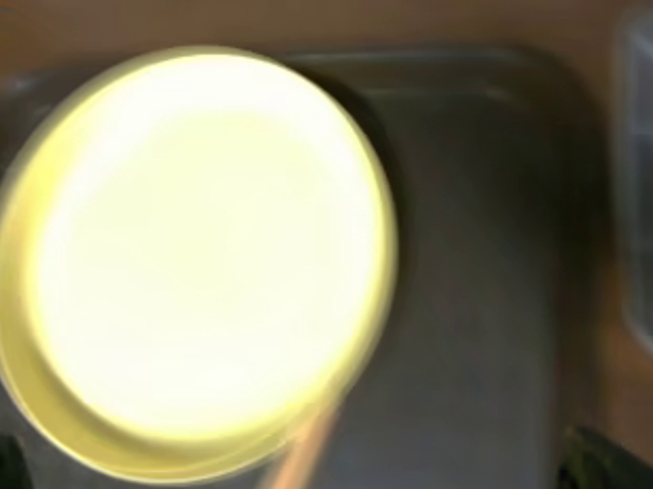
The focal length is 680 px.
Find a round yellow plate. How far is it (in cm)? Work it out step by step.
Position in the image: (190, 254)
Edge pixels: (16, 399), (355, 128)
Apparent size = sqrt((355 - 16)^2 + (399 - 128)^2) = 434 px
Physical size ≈ 18.5 cm
Distance from the camera = focal length * physical size / apparent size = 680 * 18.5 / 434 = 29.0 cm
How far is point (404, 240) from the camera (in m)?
0.279
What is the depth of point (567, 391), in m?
0.246
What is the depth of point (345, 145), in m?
0.281
